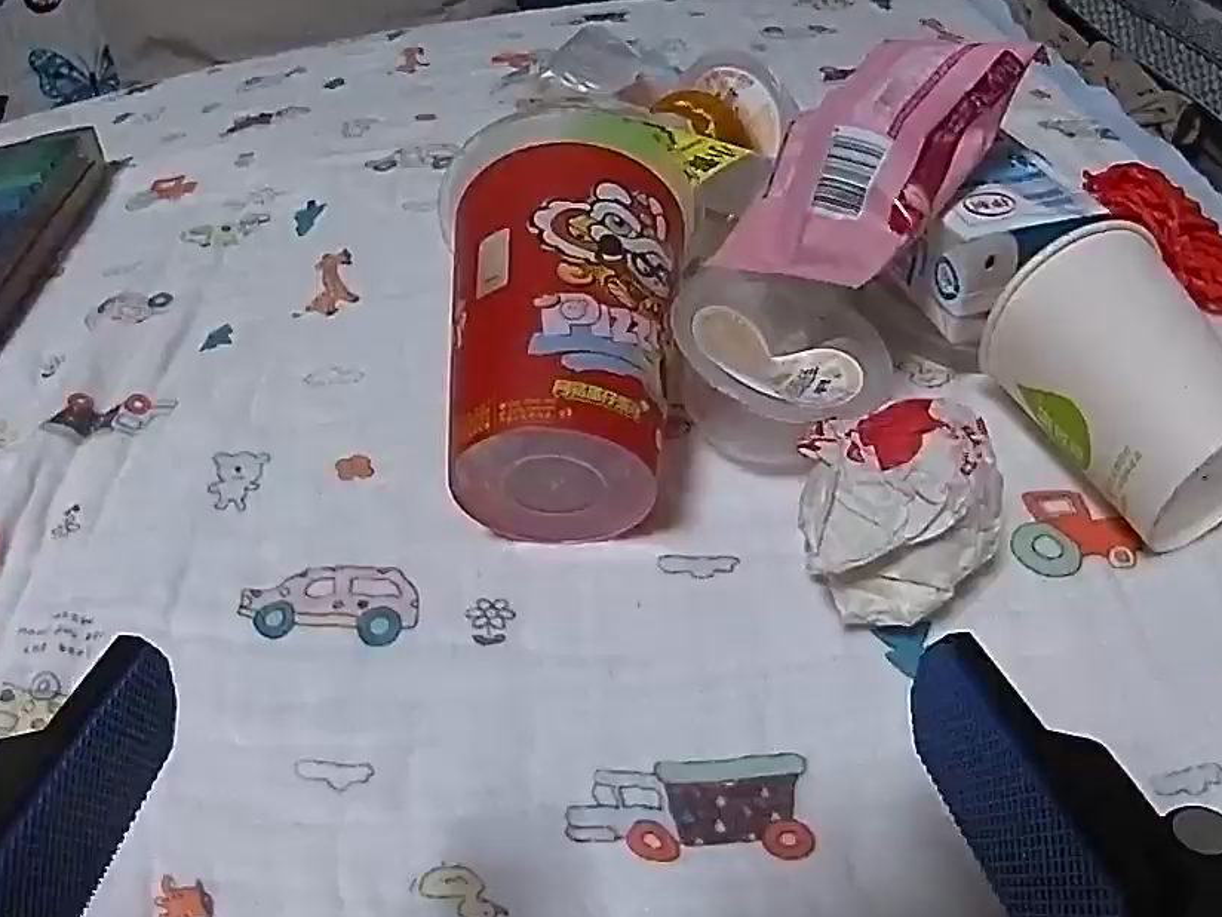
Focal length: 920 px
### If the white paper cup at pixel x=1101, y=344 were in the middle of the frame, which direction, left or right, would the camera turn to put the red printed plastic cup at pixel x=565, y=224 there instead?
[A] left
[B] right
[A]

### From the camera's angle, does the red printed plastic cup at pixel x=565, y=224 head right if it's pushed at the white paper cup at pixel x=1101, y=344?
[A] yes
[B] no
[A]

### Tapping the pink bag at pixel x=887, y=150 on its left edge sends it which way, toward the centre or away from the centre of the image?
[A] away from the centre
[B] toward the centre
[A]

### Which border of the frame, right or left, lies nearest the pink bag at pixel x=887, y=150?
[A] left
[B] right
[B]

